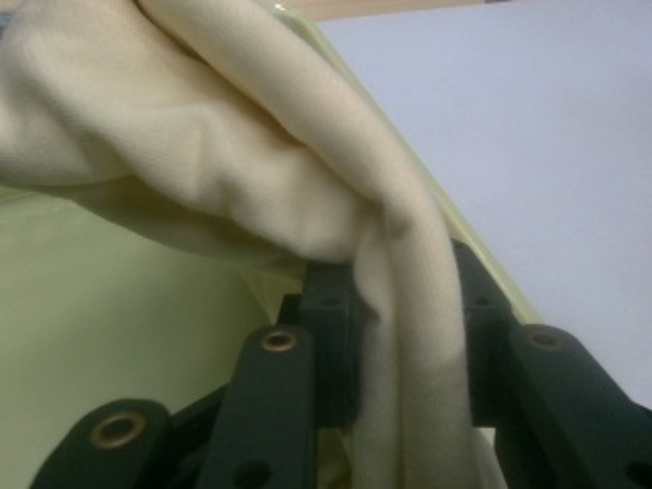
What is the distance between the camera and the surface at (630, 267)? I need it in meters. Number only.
0.287
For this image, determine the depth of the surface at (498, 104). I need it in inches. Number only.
14.0
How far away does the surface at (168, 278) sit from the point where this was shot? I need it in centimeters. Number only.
21.3
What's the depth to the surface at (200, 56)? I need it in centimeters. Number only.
8.6
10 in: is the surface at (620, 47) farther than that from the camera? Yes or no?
yes
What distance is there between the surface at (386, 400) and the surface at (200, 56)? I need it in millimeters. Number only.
74
